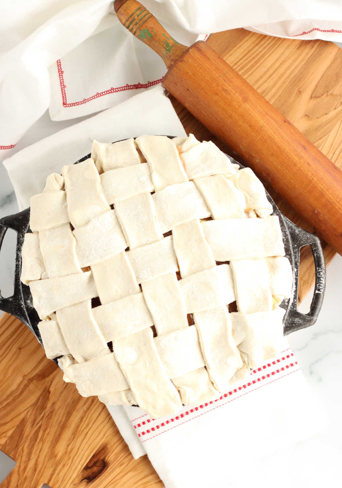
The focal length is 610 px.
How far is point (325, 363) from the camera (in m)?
0.71
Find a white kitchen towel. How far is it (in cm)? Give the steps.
Pixel: (84, 134)
Edges: (10, 177), (170, 102)
Apparent span = √((170 − 10)² + (177 − 102)²) = 177 px
Real span ≈ 19.5 cm
Distance = focal length × real span ÷ apparent span = 610 × 19.5 ÷ 177 = 67.2 cm
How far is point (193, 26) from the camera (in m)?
0.68
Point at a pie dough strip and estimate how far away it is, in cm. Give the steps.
Pixel: (146, 374)
Edges: (128, 336), (167, 414)
Apparent span = √((167 − 128)² + (414 − 336)²) = 87 px
Real span ≈ 7.8 cm
Distance = focal length × real span ÷ apparent span = 610 × 7.8 ÷ 87 = 54.7 cm
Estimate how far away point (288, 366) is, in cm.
63.9
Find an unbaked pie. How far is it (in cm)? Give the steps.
Pixel: (155, 273)
Edges: (116, 142), (196, 402)
Apparent span = √((196 − 116)² + (402 − 142)²) = 272 px
Real span ≈ 24.8 cm
Distance = focal length × real span ÷ apparent span = 610 × 24.8 ÷ 272 = 55.6 cm
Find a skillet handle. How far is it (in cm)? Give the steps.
Pixel: (319, 283)
Edges: (304, 327), (306, 231)
Apparent span = √((306 − 304)² + (327 − 231)²) = 96 px
Real span ≈ 9.7 cm
Distance = focal length × real span ÷ apparent span = 610 × 9.7 ÷ 96 = 61.6 cm
